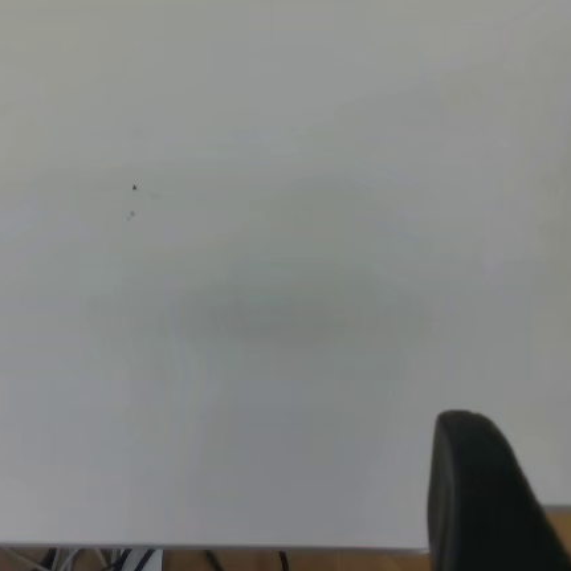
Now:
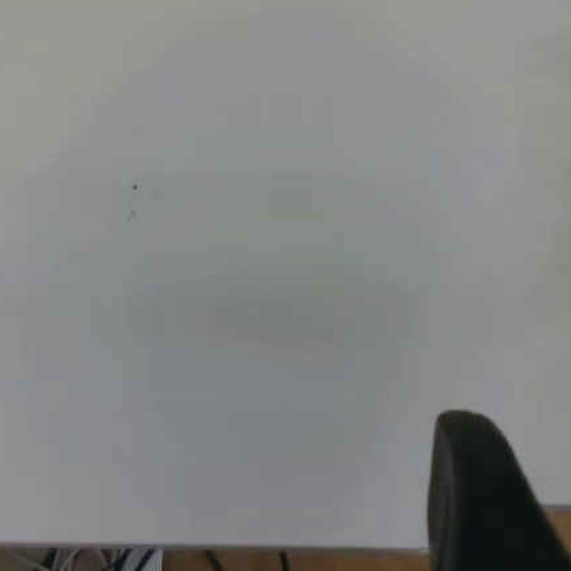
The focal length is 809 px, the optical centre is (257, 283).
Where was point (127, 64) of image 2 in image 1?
[127, 63]
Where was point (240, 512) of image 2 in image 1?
[238, 512]
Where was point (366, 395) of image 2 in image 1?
[365, 395]
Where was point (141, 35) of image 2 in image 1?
[141, 34]
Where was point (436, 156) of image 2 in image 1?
[436, 157]
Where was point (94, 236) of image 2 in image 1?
[94, 236]
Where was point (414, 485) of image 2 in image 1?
[412, 486]
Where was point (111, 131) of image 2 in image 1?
[111, 131]
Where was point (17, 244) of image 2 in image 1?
[17, 243]
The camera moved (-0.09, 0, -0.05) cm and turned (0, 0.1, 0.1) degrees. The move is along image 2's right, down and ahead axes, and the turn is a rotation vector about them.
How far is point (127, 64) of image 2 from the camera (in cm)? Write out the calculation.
Match in image 1: (127, 63)
Lens distortion: small
Corrected for the turn = (127, 63) rotated by (0, -0.1, -0.1) degrees = (125, 63)
Shift in x = 125 - 127 = -2 px, too small to triangulate
Depth by eye: about 60.3 cm
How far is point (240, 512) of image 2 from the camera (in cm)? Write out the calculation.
Match in image 1: (238, 512)
Lens distortion: small
Corrected for the turn = (238, 512) rotated by (0, -0.1, -0.1) degrees = (237, 512)
Shift in x = 237 - 240 = -3 px, too small to triangulate
Depth by eye: about 45.2 cm
